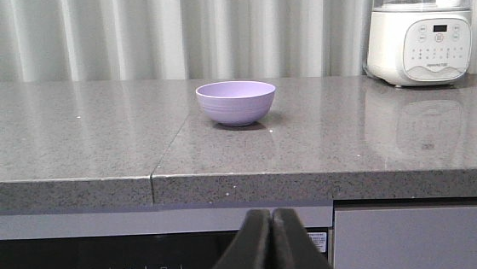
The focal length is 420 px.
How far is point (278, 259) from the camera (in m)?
0.097
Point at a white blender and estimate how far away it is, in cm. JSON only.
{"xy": [421, 15], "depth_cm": 89.0}
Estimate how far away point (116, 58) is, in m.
1.128
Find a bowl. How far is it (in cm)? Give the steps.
Pixel: (232, 102)
Edge pixels: (199, 103), (271, 103)
Size in pixels = 271 - 199 = 72 px
Real size ≈ 11.5 cm
Depth = focal length × real size / size in pixels = 420 × 11.5 / 72 = 67.1 cm
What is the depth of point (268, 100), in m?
0.686
